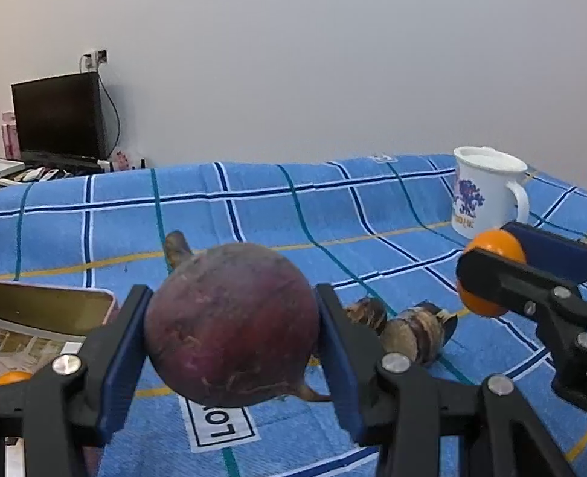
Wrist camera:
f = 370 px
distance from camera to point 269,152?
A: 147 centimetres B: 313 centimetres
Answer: A
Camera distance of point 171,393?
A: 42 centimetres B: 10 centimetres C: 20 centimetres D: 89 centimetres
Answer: C
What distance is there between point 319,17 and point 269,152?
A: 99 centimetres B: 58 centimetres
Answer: B
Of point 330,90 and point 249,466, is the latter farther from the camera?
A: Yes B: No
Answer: B
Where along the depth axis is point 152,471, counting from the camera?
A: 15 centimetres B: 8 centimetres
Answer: A
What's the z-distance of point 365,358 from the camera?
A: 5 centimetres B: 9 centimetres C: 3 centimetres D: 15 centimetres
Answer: B
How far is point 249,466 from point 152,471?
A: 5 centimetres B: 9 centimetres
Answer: A
